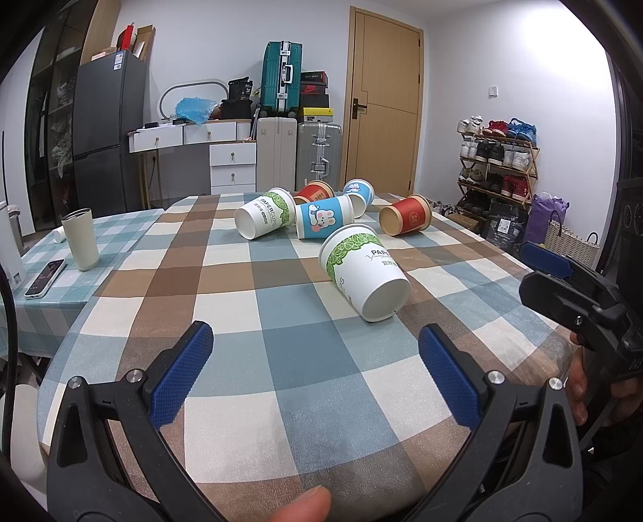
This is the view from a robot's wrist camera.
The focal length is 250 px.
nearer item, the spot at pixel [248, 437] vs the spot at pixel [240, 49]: The spot at pixel [248, 437]
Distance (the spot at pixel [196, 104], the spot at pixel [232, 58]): 0.7m
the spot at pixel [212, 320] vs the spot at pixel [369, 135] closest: The spot at pixel [212, 320]
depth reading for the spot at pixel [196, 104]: 1.5m
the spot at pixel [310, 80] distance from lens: 1.7m
